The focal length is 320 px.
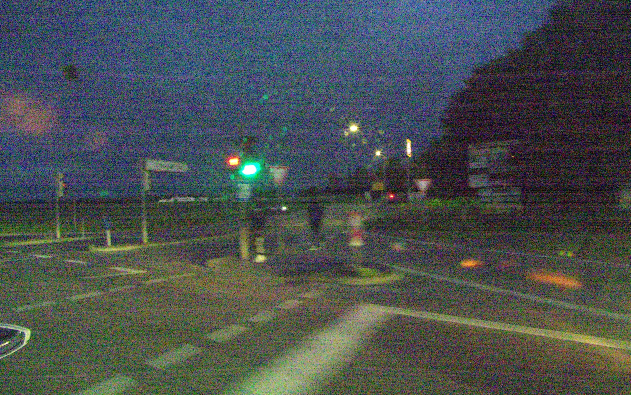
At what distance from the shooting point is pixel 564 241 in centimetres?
1196

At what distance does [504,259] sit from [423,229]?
868 centimetres

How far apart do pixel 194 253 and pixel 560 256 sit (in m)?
11.9

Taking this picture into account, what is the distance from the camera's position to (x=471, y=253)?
10389mm

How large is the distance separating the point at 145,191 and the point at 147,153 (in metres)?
1.63

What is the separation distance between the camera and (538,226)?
16.5 m

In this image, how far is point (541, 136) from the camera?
1845cm

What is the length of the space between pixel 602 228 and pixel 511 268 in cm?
1155

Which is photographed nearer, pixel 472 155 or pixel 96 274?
pixel 96 274

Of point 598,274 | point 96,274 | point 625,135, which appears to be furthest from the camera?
point 625,135

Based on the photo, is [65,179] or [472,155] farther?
[472,155]

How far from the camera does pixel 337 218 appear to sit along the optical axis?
110 feet

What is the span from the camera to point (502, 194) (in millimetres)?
22224

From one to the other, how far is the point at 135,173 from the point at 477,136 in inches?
851

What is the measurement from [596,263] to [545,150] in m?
12.6

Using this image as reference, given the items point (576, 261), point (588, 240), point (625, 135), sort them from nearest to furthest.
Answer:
1. point (576, 261)
2. point (588, 240)
3. point (625, 135)

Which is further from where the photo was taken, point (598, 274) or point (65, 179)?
point (65, 179)

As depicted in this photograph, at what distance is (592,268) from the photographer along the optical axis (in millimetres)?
7691

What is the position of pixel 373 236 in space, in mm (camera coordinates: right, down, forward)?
(2943, 1610, 16390)

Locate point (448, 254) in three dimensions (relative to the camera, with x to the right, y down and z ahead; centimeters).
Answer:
(426, 157, 1040)

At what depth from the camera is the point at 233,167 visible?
9.36 metres

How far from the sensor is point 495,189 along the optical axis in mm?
22496

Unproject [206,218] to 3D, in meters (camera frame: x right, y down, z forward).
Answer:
(-11.35, 1.51, 33.48)
